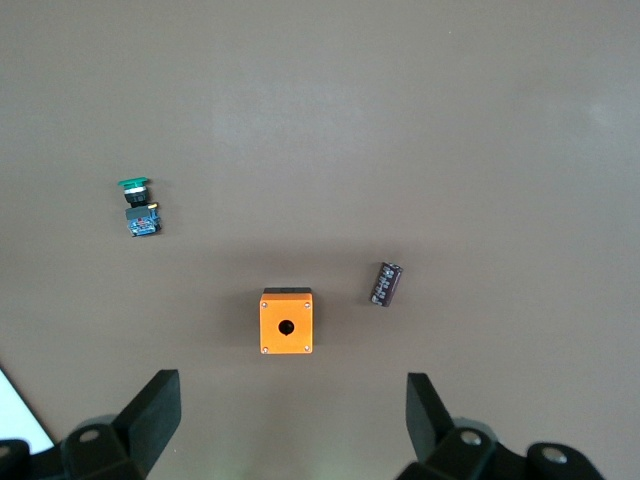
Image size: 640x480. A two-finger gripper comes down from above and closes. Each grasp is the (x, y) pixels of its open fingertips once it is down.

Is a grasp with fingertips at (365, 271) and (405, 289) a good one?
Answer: Yes

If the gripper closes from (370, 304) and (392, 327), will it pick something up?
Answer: No

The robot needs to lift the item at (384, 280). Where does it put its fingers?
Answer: [[370, 277], [399, 287]]

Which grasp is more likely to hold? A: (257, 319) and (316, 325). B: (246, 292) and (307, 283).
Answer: A

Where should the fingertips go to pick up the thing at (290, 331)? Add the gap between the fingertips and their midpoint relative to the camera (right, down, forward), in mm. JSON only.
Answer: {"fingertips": [[255, 318], [317, 318]], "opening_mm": 90, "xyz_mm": [-52, 112, 564]}

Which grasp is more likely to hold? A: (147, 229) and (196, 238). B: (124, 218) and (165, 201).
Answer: B

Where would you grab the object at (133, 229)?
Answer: [[124, 208], [165, 203]]

